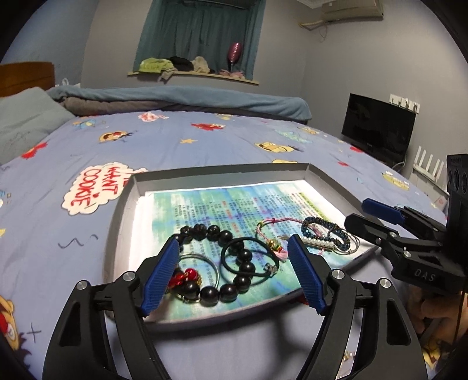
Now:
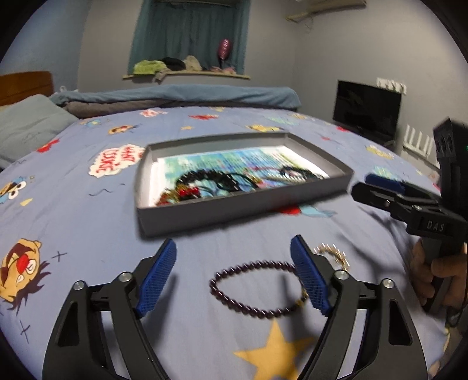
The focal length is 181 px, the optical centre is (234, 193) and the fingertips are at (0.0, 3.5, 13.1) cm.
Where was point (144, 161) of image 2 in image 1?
[126, 199]
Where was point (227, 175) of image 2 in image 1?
[236, 240]
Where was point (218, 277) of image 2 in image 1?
out of view
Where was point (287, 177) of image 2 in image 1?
[312, 238]
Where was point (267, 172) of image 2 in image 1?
[287, 226]
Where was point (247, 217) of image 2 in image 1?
[262, 313]
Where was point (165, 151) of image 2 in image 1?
[155, 183]
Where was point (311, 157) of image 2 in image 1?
[337, 202]
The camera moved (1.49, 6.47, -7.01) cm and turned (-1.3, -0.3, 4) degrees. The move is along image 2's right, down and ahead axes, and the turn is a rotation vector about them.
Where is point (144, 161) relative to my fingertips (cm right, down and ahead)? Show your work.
Same point in image 1: (126, 199)
Lens distortion: too large to triangulate
Depth by eye ≈ 24.8 cm
Right of the camera ≈ -13.7 cm
Down from the camera ≈ -4.8 cm
From the fingertips = (right, down, depth) - fingertips = (-13.7, -4.8, 24.8) - (0.0, 3.5, 13.1) = (-13.7, -8.3, 11.7) cm
Between the fingers? no
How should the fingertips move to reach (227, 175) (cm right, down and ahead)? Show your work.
Same point in image 1: (236, 240)
Lens distortion: small
Without the rotation = (236, 240) rotated by (1.3, 0.3, -4) degrees = (240, 235)
Parallax in y = 235 - 175 = 60 px
Pixels from centre = 235 - 193 = 42 px
Depth = (focal length × move down - pixels from centre × move ahead) / parallax = (181 × 6.47 - 42 × (-7.01)) / 60 = (1171.07 - (-294.42)) / 60 = 1465.49 / 60 = 24.4 cm
Right of the camera = (x - centre x) × depth / focal length = (227 - 234) × 24.4 / 181 = -0.9 cm
Down from the camera = (y - centre y) × depth / focal length = (175 - 193) × 24.4 / 181 = -2.4 cm
From the fingertips = (right, down, depth) - fingertips = (-0.9, -2.4, 24.4) - (0.0, 3.5, 13.1) = (-0.9, -5.9, 11.3) cm
Between the fingers? no
